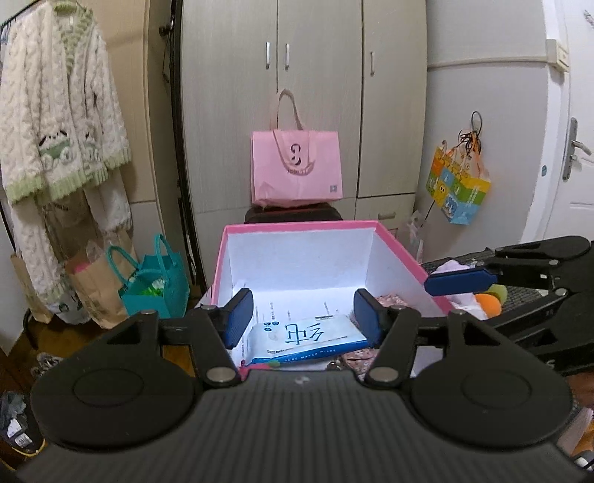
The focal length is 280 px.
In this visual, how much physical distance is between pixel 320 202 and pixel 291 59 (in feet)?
1.859

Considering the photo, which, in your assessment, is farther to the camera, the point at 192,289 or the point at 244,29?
the point at 192,289

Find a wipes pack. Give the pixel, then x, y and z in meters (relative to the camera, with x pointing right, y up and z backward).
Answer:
(316,338), at (0.017, -0.115, -0.277)

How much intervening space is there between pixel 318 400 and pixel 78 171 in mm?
917

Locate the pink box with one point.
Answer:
(297, 225)

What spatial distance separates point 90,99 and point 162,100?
404 mm

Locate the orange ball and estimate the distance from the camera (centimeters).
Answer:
(488, 305), 31.7 centimeters

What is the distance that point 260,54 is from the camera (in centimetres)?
85.6

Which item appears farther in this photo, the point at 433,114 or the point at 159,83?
the point at 433,114

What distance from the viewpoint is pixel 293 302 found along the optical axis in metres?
0.373

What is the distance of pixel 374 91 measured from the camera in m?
1.025

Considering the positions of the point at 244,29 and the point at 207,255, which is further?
the point at 207,255

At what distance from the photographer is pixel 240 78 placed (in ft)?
2.878

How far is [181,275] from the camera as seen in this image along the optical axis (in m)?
1.028

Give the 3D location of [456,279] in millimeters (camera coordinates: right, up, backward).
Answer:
(118, -38, -184)

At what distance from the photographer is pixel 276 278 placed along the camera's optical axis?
0.381 meters

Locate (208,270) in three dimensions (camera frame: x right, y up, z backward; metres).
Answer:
(-0.406, -0.180, -1.169)

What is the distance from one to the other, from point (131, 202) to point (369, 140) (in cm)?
106.9

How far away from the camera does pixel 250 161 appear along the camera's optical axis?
101.7cm

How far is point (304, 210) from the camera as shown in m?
1.007
